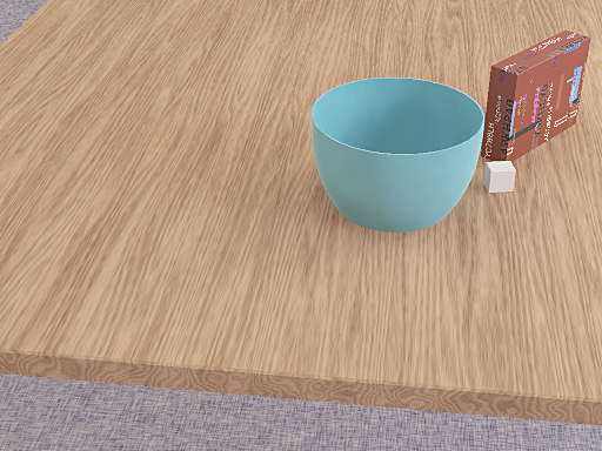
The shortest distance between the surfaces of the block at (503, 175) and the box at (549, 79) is 0.035 m.
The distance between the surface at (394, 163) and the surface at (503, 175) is 0.182 m.
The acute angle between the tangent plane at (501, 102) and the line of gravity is 0°.
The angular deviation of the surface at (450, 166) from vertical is 2°.
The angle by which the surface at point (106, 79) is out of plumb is 90°.
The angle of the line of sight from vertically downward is 56°.
